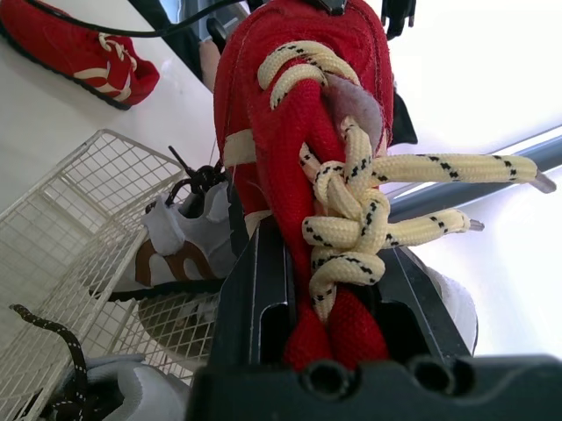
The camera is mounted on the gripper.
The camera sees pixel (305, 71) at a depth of 7.3 cm.
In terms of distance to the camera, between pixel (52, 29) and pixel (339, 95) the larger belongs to pixel (52, 29).
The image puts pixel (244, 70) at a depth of 9.3 cm.
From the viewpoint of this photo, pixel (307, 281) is 6.8 cm away.
